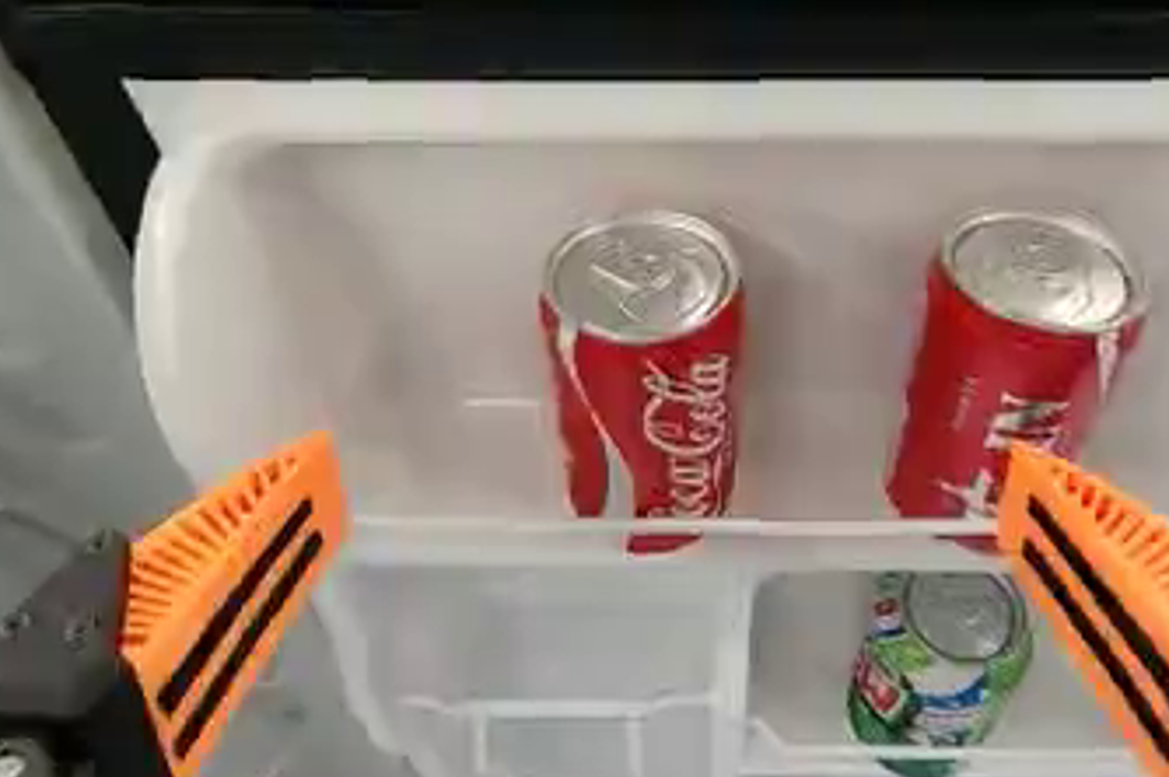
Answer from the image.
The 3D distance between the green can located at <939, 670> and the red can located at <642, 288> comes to 22 cm.
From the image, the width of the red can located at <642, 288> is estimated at 5 cm.
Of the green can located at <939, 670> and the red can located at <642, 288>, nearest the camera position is the red can.
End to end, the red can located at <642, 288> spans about 9 cm.
